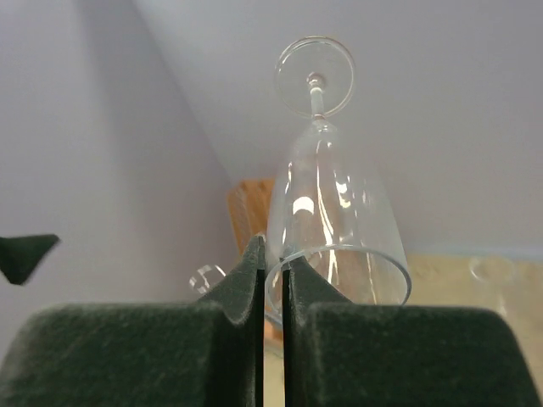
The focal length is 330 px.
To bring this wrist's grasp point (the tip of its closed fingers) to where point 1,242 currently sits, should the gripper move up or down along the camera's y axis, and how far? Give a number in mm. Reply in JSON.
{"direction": "down", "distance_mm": 29}

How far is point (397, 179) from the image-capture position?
30.92 inches

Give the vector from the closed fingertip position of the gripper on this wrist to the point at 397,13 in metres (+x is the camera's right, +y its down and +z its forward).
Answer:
(0.214, -0.359, 0.432)

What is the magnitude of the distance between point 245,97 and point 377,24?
1.279ft

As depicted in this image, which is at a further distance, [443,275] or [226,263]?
[226,263]

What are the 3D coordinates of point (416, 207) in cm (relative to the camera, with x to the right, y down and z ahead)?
(33.6, -0.2, 80.3)

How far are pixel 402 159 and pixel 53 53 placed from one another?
0.836 metres

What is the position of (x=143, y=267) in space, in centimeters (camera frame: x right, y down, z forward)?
(-36.9, 16.4, 91.9)

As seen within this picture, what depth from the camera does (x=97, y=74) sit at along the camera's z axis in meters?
0.827

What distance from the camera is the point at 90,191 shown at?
2.697 feet

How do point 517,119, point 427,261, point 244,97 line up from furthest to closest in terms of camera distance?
point 244,97 > point 427,261 > point 517,119

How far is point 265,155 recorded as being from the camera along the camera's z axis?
3.218ft

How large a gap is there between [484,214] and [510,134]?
0.192m

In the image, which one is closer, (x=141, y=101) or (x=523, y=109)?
(x=523, y=109)

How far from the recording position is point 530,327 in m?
0.578

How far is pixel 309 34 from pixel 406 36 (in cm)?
19.9

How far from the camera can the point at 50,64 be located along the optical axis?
0.756 metres

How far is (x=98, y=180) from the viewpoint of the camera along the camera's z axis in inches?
32.87

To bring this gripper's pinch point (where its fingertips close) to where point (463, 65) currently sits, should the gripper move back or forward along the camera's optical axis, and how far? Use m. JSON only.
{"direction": "forward", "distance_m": 0.425}

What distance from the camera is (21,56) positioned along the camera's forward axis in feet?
2.359

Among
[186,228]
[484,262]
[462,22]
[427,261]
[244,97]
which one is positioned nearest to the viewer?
[462,22]

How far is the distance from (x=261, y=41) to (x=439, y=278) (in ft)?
2.217

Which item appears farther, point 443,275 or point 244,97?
point 244,97

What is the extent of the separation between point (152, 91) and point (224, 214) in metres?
0.434

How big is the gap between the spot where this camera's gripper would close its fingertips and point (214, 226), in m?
0.965

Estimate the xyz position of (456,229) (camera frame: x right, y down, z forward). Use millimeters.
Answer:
(421, 50, 779)

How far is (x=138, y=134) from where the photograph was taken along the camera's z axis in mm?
907
